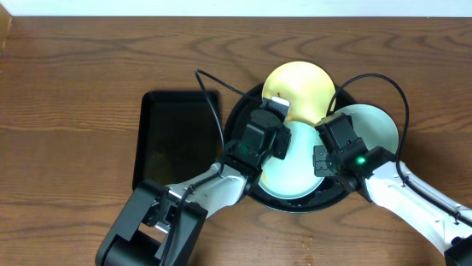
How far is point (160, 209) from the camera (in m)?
0.50
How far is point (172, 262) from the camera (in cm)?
45.4
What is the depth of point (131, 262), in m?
0.46
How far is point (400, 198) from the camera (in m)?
0.54
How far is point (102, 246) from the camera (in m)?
0.47
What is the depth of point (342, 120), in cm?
66.2
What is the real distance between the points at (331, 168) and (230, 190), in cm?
22.7
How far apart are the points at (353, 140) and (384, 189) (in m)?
0.13
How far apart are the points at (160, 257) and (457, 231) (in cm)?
35.0
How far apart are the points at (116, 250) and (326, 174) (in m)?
0.45
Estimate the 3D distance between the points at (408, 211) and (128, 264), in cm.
36.6
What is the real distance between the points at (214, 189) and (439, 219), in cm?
30.3
